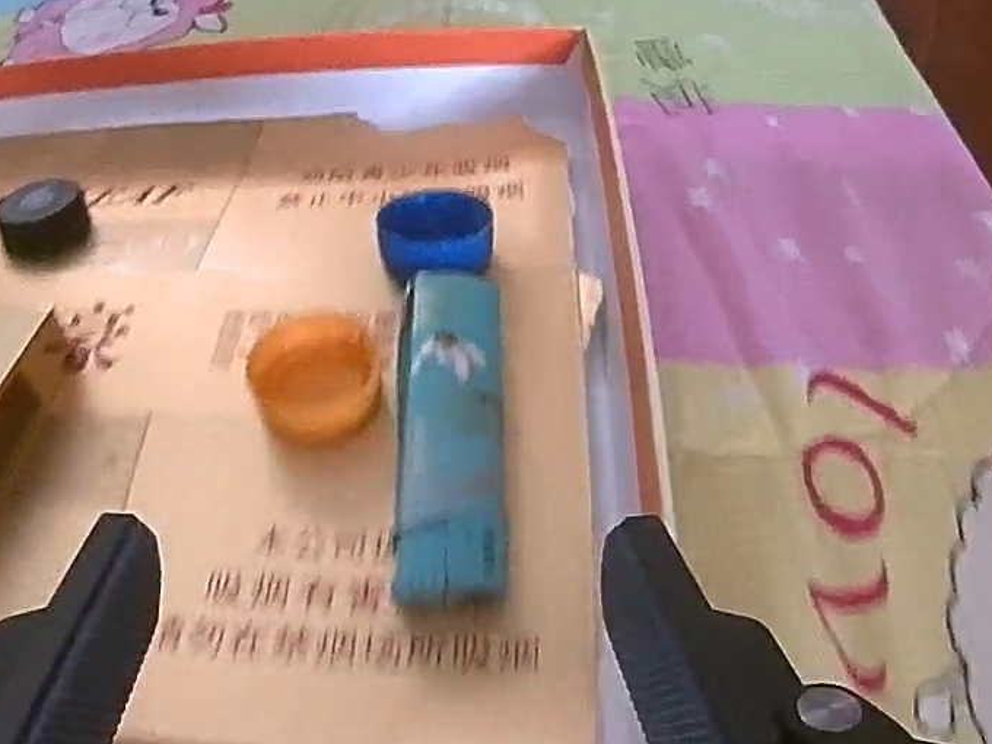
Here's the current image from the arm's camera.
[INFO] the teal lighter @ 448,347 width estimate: 2.1 cm
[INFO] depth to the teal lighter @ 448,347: 19.8 cm
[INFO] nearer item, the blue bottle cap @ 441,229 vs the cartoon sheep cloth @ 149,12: The blue bottle cap
